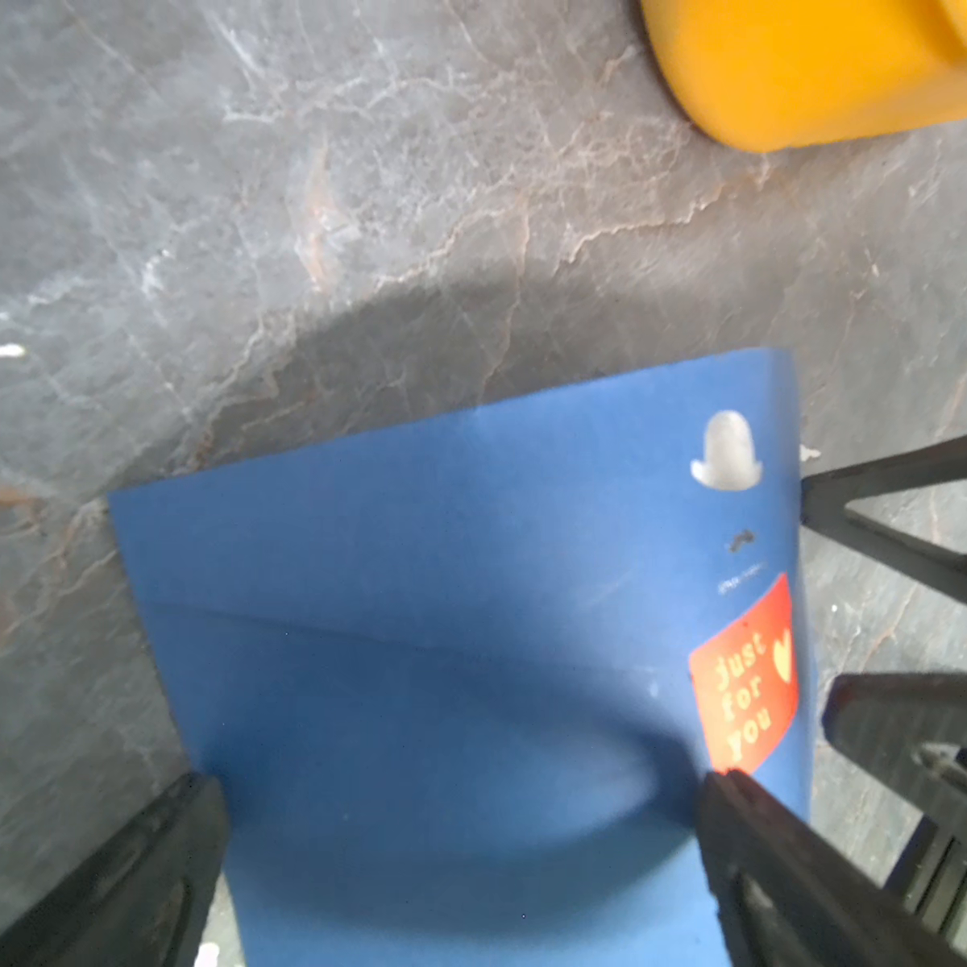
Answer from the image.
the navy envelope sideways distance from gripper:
0.012 m to the left
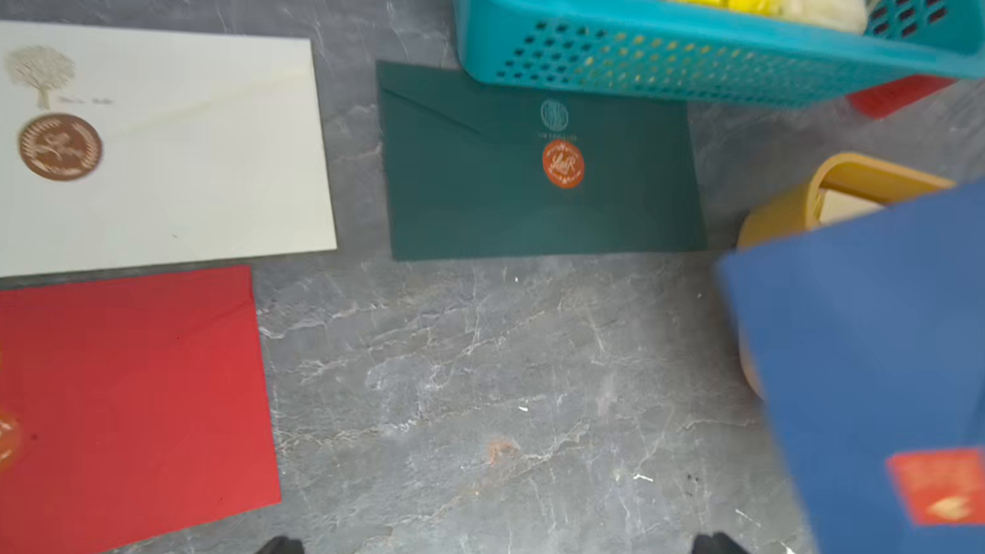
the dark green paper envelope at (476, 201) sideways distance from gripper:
0.011 m to the left
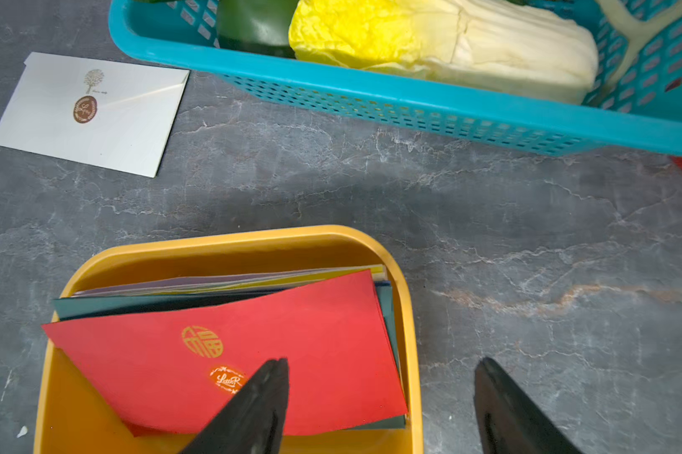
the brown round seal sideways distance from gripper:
0.323 m to the left
